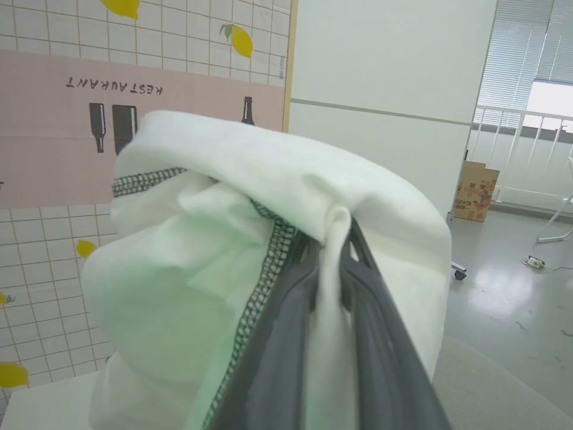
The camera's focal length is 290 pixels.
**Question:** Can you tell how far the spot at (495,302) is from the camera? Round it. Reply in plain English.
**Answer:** Depth: 1.4 metres.

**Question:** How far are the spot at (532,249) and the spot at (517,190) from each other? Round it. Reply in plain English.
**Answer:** Somewhere around 1.2 metres.

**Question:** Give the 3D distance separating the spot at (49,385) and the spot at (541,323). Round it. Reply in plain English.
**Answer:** My estimate is 1.9 metres.

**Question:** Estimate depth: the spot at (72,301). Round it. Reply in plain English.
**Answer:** The spot at (72,301) sits about 0.7 metres away.

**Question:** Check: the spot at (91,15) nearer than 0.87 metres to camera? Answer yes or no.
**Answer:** Yes

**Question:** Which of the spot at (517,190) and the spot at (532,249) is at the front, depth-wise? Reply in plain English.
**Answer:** The nearer one is the spot at (532,249).

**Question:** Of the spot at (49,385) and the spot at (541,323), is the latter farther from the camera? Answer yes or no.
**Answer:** Yes

